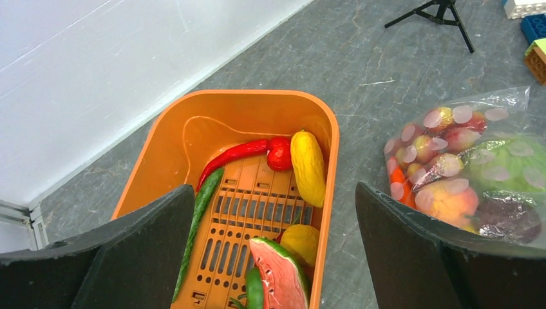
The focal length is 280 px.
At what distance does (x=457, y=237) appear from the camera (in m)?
0.08

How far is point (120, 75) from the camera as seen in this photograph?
0.59 metres

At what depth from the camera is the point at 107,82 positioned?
22.85 inches

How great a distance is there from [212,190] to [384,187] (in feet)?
0.97

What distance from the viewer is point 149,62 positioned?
0.61 meters

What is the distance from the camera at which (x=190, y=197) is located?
143 millimetres

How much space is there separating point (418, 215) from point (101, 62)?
638 mm

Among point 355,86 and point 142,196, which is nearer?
point 142,196

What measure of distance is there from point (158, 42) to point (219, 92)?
0.922 ft

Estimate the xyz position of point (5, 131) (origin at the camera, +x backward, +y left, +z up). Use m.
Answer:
(-0.527, 0.519, 0.045)

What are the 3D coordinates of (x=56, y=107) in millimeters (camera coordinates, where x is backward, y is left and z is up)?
(-552, 441, 96)

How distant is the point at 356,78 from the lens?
1.918ft

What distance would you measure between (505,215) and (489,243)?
1.033 ft

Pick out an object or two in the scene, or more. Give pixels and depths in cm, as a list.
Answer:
- watermelon slice [280,273]: 33.6 cm
- orange tub [257,96]: 40.5 cm
- red chilli [235,154]: 50.7 cm
- green pod [204,198]: 48.0 cm

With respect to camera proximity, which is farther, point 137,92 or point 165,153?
point 137,92

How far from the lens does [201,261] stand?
18.11 inches

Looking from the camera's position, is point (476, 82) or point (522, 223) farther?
point (476, 82)

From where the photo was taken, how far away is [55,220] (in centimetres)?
59.1
